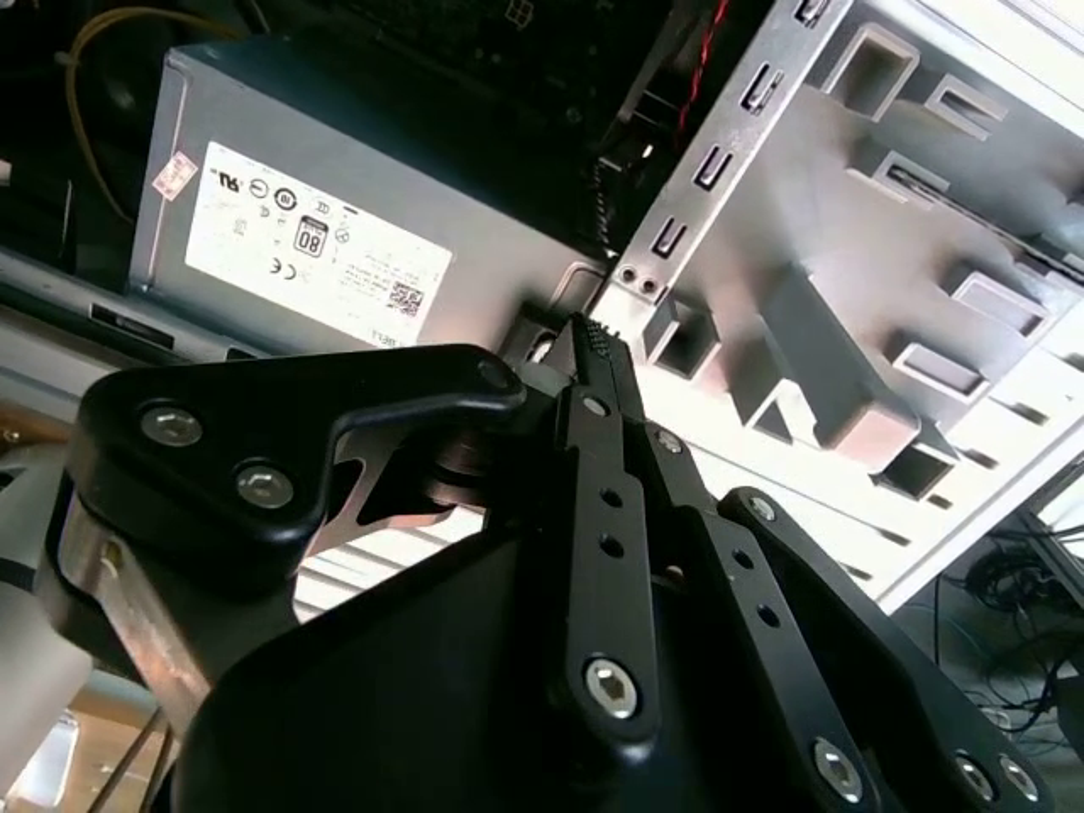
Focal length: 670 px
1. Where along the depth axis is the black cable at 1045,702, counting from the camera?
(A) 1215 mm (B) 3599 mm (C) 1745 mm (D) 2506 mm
C
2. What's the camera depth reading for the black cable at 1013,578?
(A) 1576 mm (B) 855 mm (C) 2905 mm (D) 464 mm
A
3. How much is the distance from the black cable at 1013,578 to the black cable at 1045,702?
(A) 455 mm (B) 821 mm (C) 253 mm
A
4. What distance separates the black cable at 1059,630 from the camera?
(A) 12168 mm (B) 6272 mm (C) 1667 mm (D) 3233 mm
C
